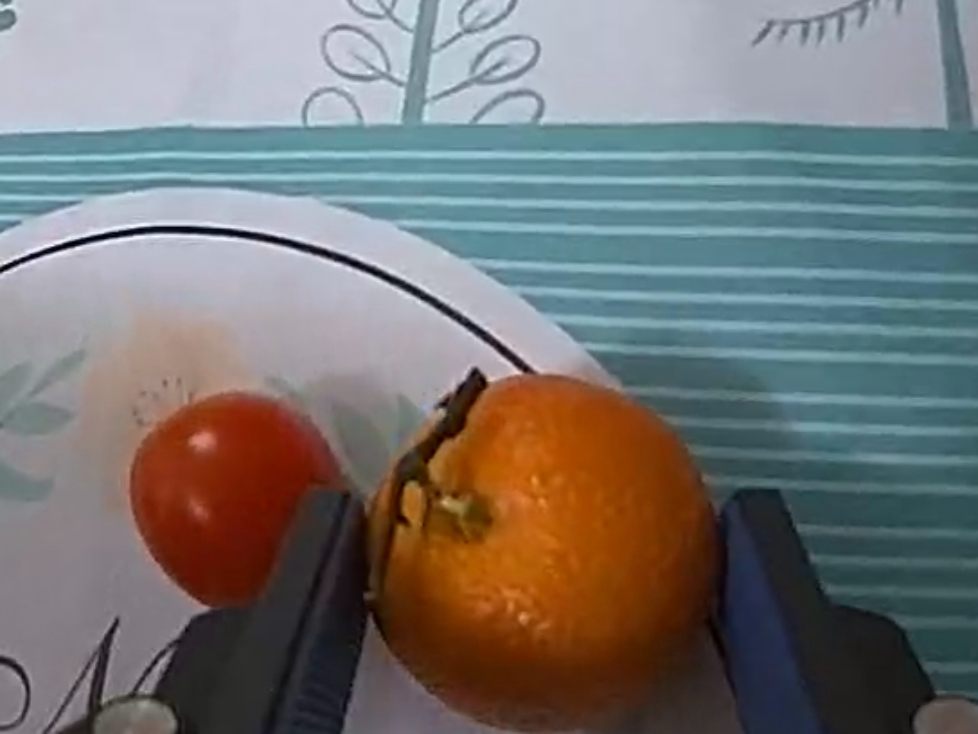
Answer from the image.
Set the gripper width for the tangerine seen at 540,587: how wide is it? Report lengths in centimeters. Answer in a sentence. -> The span of the tangerine seen at 540,587 from edge to edge is 3.4 cm.
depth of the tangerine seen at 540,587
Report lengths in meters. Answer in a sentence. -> Seen from the camera, the tangerine seen at 540,587 lies at a depth of 0.104 m.
